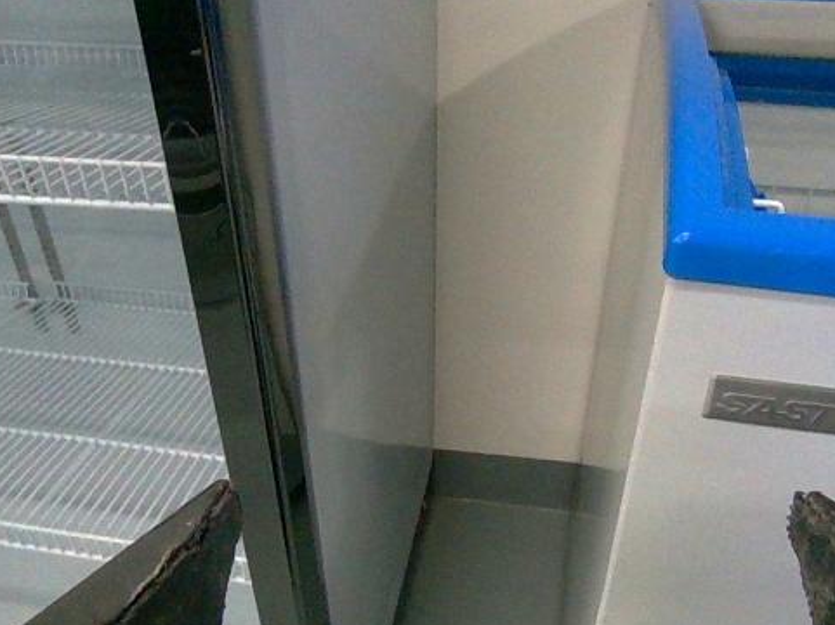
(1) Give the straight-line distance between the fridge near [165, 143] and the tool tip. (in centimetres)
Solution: 27.8
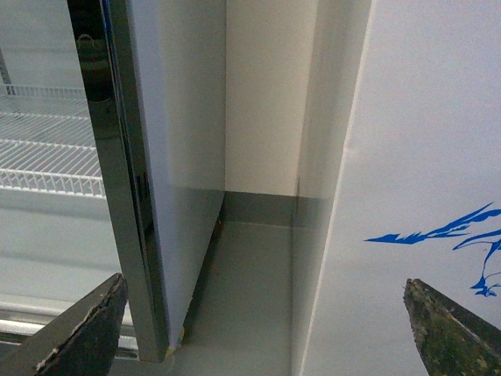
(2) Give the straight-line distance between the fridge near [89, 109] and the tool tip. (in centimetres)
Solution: 28.3
